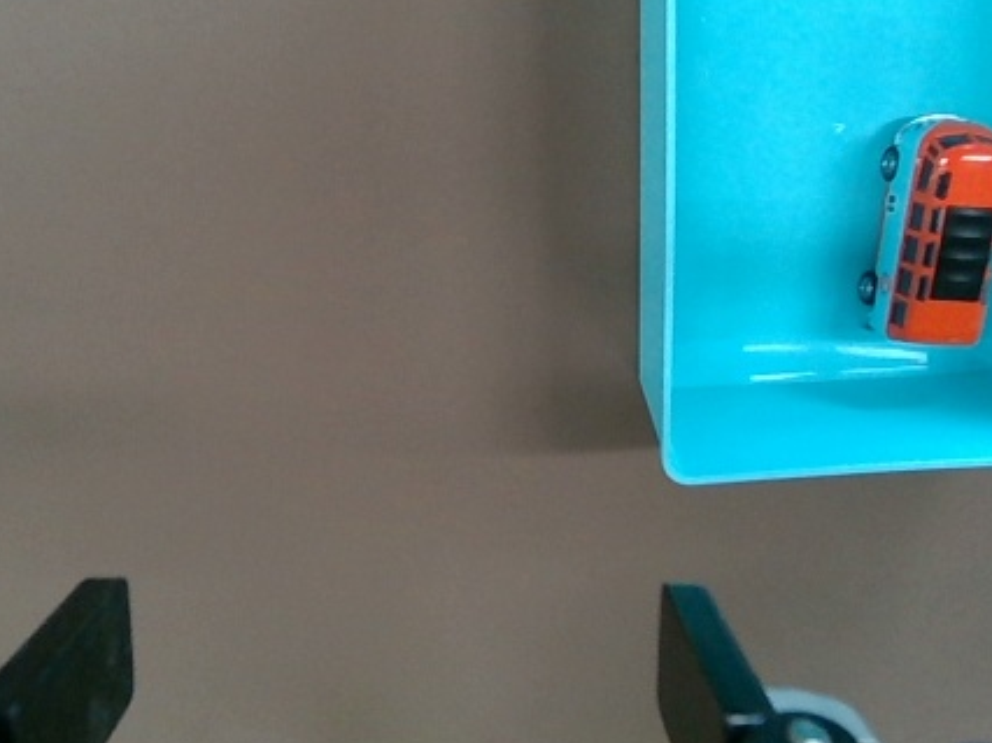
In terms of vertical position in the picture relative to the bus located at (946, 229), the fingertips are further down.
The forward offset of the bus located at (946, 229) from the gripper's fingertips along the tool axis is 30.7 cm.
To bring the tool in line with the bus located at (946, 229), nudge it right.
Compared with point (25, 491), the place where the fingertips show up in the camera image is lower.
